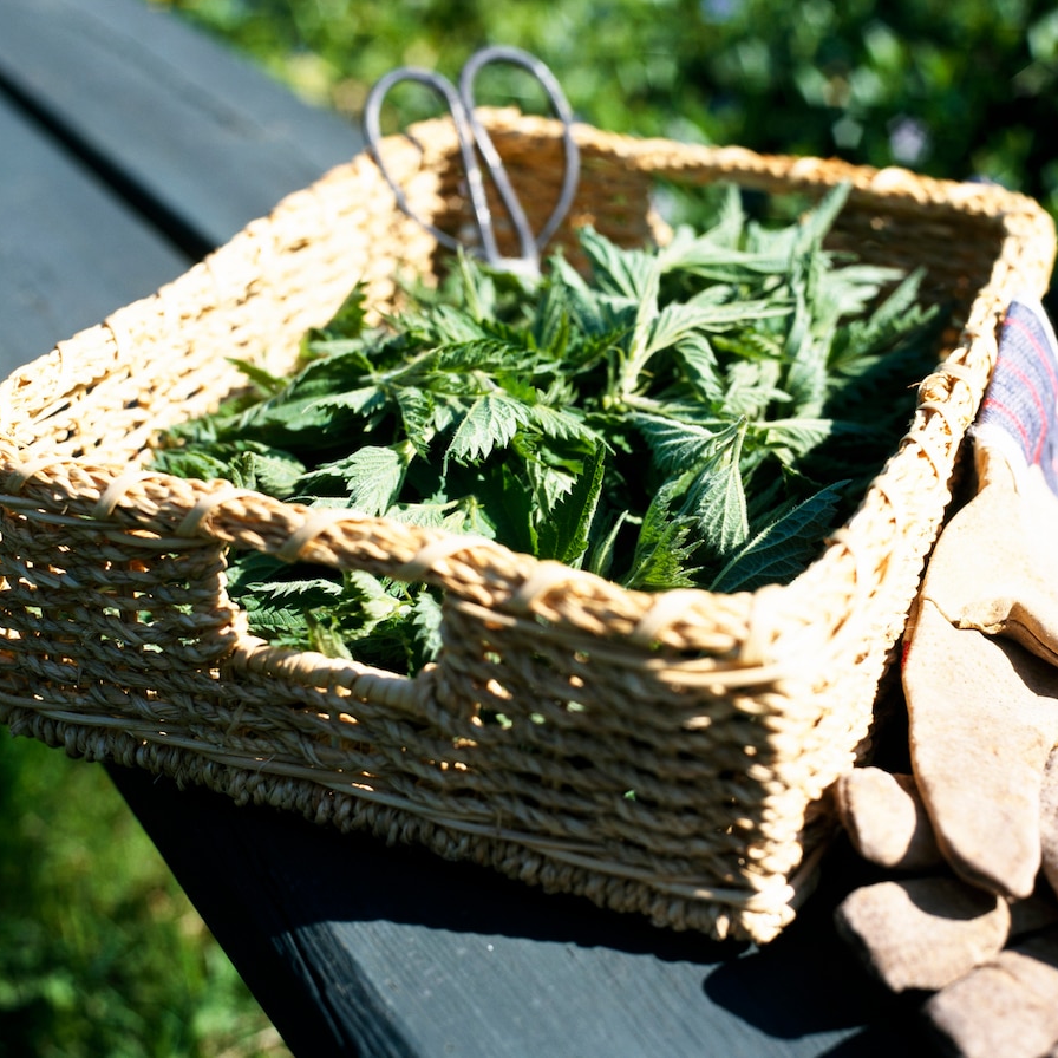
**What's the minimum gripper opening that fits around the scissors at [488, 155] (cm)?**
~8.8 centimetres.

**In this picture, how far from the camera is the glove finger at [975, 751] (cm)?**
~46.7 centimetres.

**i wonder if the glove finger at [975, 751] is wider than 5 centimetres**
No.

